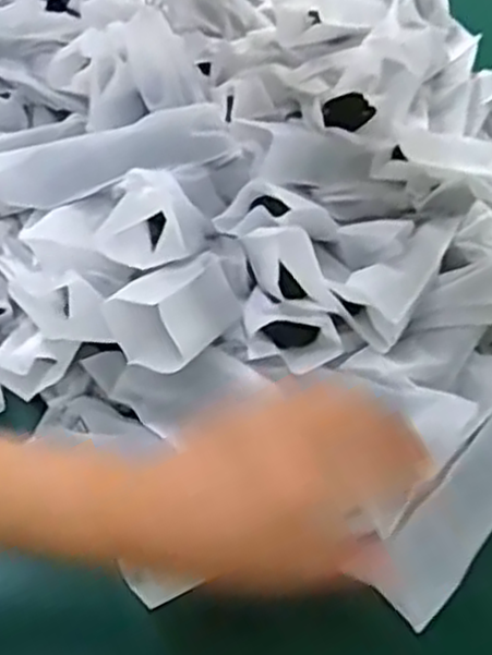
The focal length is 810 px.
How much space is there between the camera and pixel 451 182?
523 mm

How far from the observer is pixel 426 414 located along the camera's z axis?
419mm

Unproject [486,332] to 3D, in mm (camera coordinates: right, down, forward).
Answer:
(150, 4, 506)

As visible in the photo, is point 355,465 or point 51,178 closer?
point 355,465

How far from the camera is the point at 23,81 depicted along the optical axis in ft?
1.756

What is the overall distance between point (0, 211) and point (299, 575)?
0.286 m

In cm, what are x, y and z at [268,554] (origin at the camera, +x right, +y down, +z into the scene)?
(1.0, 9.4, 33.0)

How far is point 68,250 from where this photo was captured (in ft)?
1.451

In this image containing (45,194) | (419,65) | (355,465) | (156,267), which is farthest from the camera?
(419,65)

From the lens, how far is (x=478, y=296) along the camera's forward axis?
1.553 ft

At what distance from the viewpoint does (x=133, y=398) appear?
43.7 cm

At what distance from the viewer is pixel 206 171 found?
48.5cm

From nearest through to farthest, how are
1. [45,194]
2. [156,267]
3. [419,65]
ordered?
[156,267], [45,194], [419,65]

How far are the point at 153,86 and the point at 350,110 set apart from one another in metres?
0.127

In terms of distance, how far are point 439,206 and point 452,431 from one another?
0.183 meters

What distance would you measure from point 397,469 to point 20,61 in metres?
0.386

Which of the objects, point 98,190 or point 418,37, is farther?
point 418,37

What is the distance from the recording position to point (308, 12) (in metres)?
0.599

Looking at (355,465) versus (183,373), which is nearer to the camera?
(355,465)

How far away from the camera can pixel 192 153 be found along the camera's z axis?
18.85 inches

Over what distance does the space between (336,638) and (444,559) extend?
0.654 feet

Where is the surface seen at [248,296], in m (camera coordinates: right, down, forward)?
(0.001, -0.018, 0.476)

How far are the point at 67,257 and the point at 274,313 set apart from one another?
11.8 cm
